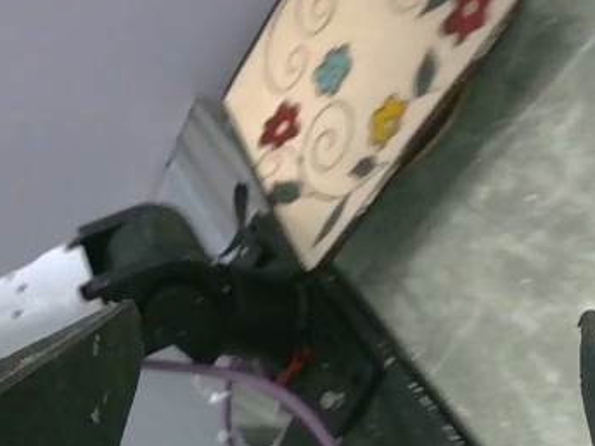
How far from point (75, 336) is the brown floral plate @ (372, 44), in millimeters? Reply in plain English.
Looks like 384 mm.
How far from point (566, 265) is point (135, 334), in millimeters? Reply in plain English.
Looks like 264 mm.
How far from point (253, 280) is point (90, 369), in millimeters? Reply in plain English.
Looks like 359 mm.
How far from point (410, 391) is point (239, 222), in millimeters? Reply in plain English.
Looks like 235 mm.
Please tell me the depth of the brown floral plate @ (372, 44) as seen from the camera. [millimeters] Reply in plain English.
478 mm.
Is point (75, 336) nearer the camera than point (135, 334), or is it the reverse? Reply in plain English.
Point (75, 336) is nearer.
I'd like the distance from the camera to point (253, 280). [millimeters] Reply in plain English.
Estimated at 487 mm.
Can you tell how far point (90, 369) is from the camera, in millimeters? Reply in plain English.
The depth is 128 mm.
